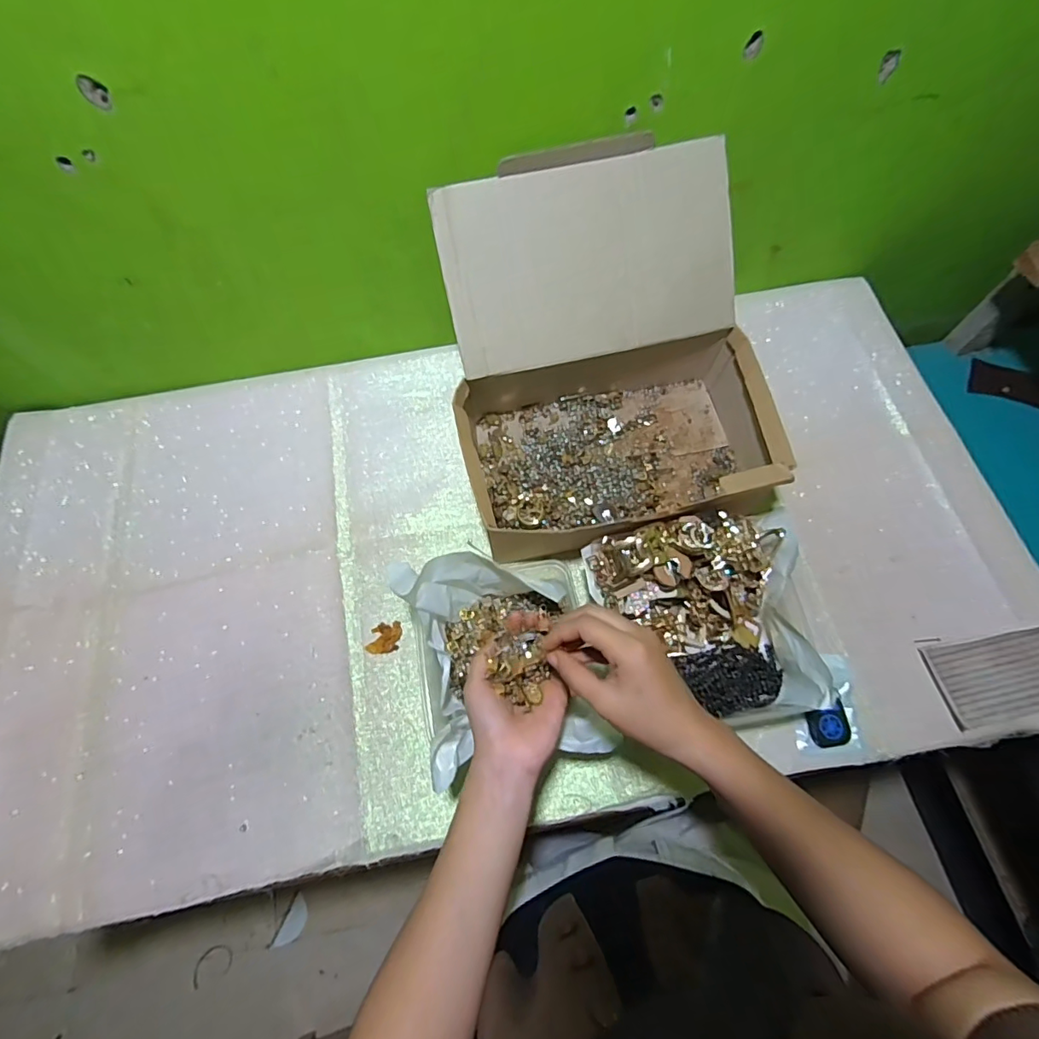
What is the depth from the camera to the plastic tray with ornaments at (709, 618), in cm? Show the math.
Opposite edges: (679, 517), (737, 725)
Actual size across the line of sight ≈ 22.0 cm
Size in the image = sqrt((737 - 679)^2 + (725 - 517)^2) = 216 px
Focal length ≈ 520 px
Distance from the camera = focal length * actual size / size in the image = 520 * 22.0 / 216 = 53.0 cm
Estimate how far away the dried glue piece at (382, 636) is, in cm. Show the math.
Opposite edges: (364, 647), (399, 646)
Actual size across the line of sight ≈ 3.8 cm
Size in the image = sqrt((399 - 364)^2 + (647 - 646)^2) = 35 px
Distance from the camera = focal length * actual size / size in the image = 520 * 3.8 / 35 = 56.5 cm
